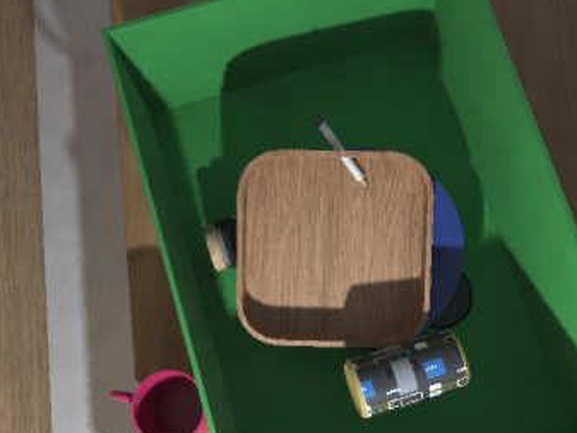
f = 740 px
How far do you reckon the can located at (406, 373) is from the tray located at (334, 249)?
17.0 centimetres.
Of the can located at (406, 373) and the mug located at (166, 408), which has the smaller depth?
The can.
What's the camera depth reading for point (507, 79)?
79.0 centimetres.
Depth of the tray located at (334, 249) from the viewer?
85.5 centimetres.
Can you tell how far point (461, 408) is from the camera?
89.7 centimetres.
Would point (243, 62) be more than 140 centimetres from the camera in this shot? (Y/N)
N.
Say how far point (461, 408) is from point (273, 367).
23.7 centimetres.
